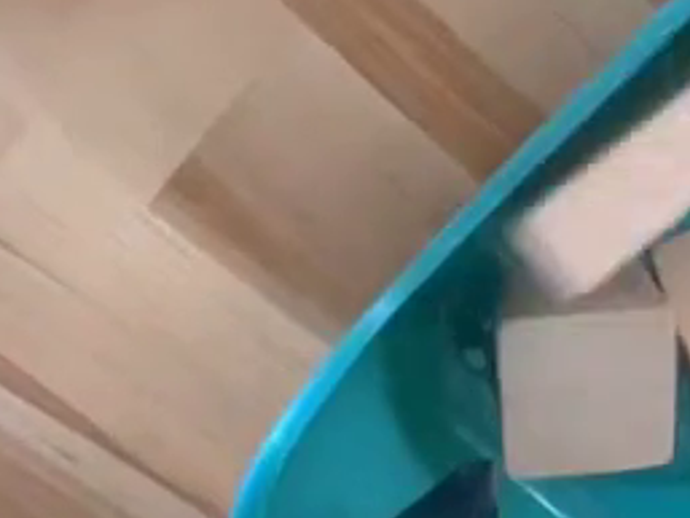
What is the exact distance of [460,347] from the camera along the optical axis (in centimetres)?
16.8

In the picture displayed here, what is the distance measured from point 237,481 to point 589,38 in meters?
0.114

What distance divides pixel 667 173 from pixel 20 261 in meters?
0.119

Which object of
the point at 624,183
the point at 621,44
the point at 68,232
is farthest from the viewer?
the point at 68,232

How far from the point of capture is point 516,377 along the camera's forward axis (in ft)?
0.458

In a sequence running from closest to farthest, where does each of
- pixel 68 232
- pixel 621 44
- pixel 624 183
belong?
pixel 624 183, pixel 621 44, pixel 68 232

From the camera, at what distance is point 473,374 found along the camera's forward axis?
170 millimetres

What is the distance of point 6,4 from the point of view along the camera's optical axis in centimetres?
16.6

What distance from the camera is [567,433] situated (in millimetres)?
141

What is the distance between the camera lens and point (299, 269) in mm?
175

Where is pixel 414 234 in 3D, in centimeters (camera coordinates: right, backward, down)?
(1.4, -17.0, -0.5)

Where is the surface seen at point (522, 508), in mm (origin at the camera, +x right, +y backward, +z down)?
(37, -177, 53)

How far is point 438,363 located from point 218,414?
47 mm

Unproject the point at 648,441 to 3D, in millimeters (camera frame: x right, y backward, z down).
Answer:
(51, -140, 31)

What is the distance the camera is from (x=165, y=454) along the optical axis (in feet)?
0.618

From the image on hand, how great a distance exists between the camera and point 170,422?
0.611ft

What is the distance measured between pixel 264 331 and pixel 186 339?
1.5 centimetres

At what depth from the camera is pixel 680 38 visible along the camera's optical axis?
0.140 m

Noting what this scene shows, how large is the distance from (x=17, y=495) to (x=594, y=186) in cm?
13.6

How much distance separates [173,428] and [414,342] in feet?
0.179

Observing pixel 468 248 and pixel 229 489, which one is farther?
pixel 229 489

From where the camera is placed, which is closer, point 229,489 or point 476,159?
point 476,159
